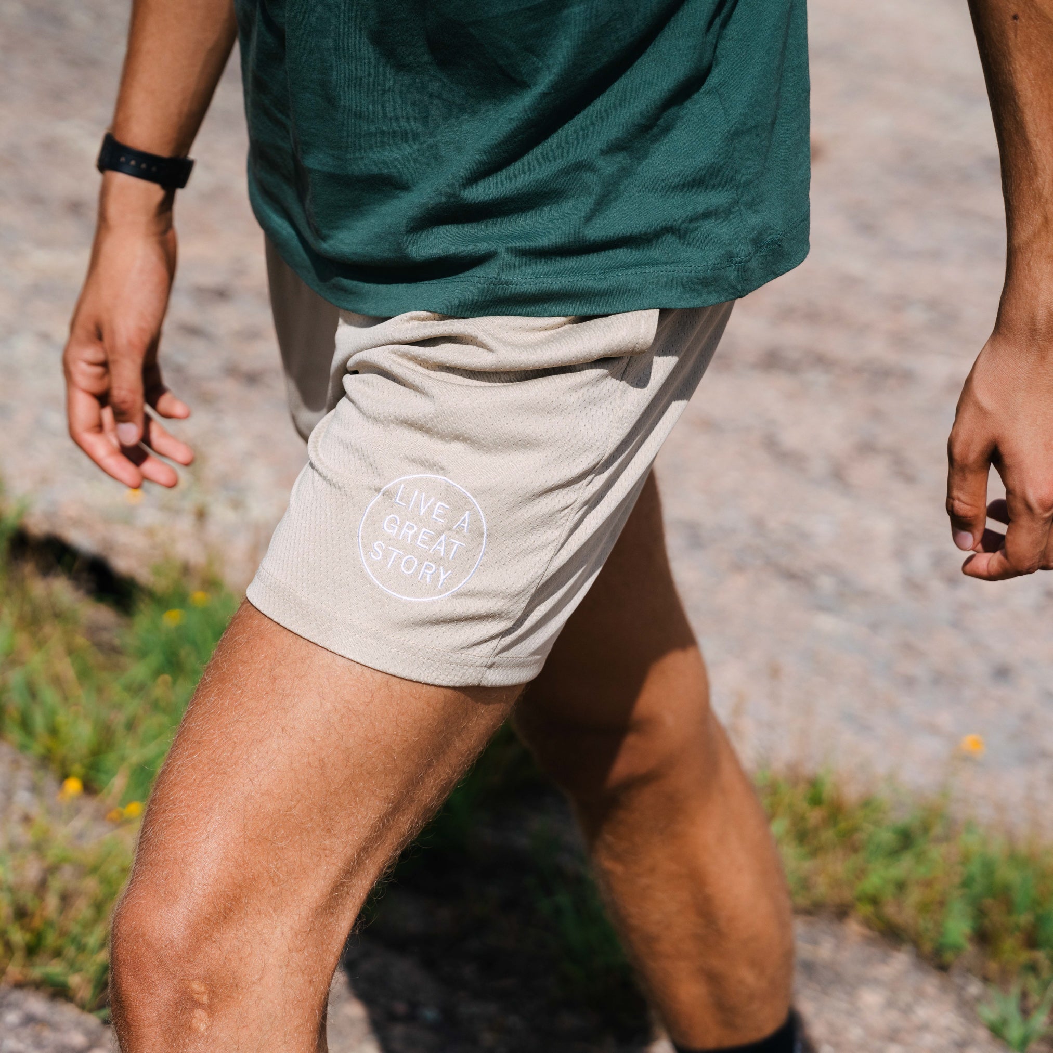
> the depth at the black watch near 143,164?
124.2 cm
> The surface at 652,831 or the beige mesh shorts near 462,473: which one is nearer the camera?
the beige mesh shorts near 462,473
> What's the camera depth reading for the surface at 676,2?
95.5 cm
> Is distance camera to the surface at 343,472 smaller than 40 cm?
no
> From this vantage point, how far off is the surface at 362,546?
93.4 cm
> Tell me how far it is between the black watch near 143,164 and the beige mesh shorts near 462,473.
44.1 cm
